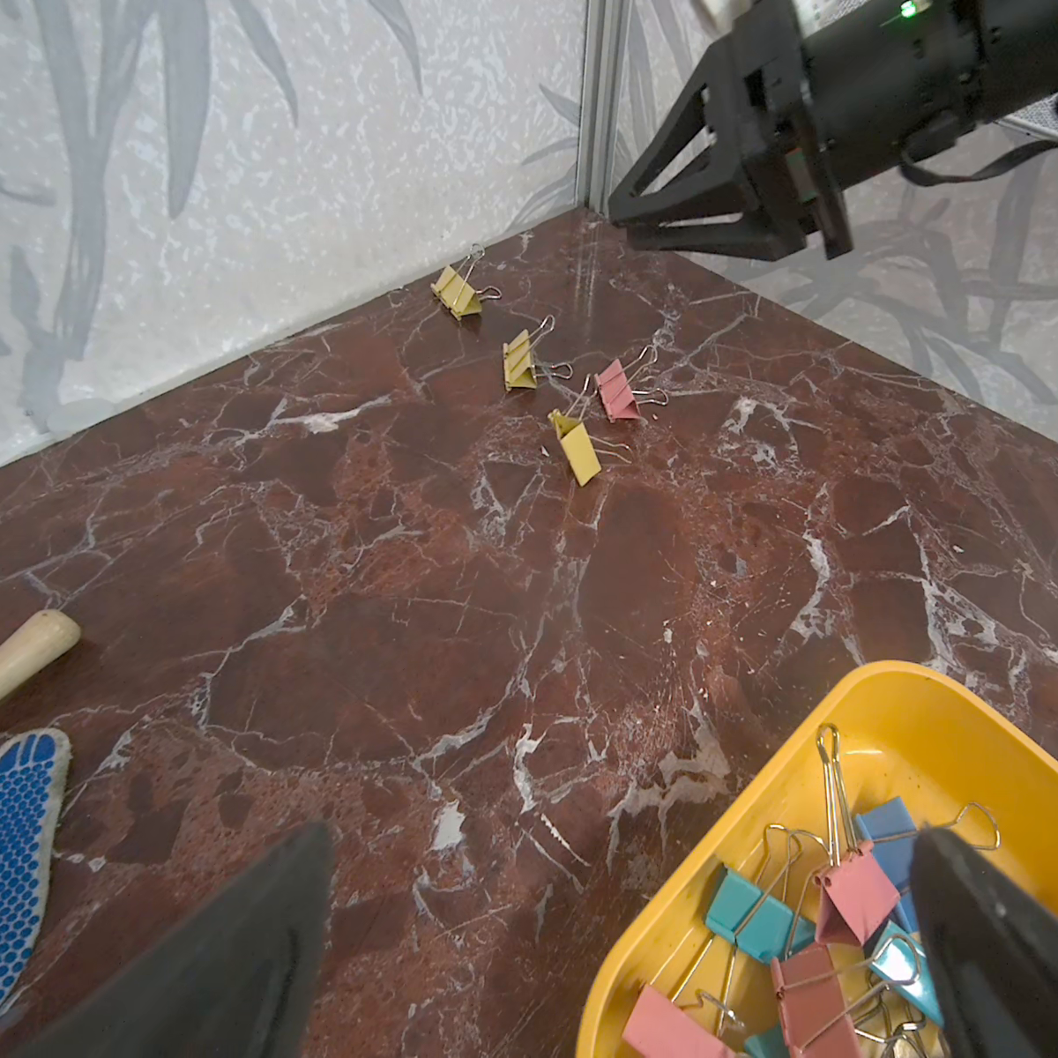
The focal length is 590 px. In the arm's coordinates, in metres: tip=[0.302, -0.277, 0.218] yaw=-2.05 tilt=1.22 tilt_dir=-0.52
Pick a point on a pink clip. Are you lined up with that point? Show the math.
Pink clip: at (615, 387)
Going straight down, the gripper lands at: (556, 1016)
Error right in the image ≈ 0.022 m
Error up in the image ≈ 0.385 m
Image right, in the arm's axes = (cos(yaw), sin(yaw)) = (cos(-2.05), sin(-2.05)) = (-0.461, -0.887)
Image up, in the arm's axes = (-sin(yaw), cos(yaw)) = (0.887, -0.461)
Move = error right × image right + error up × image up = 0.022 × (-0.461, -0.887) + 0.385 × (0.887, -0.461) = (0.331, -0.197) m
Goal = tip + move = (0.302, -0.277) + (0.331, -0.197) = (0.633, -0.474) m
Length of the move = √(0.331² + (-0.197)²) = 0.385 m
Lined up (within 0.02 m)? 0.385 ≥ 0.02, so no
